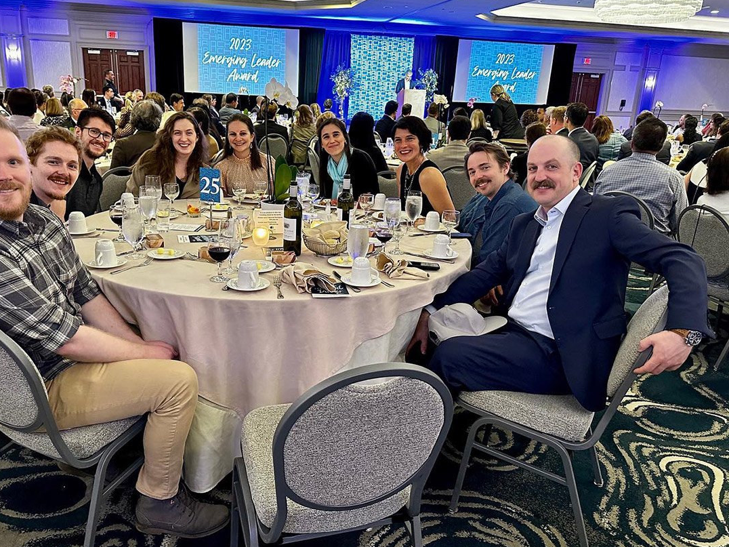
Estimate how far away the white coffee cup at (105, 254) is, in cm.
217.6
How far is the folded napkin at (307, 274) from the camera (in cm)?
199.7
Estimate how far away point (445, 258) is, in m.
2.469
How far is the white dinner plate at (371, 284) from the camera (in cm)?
207.4
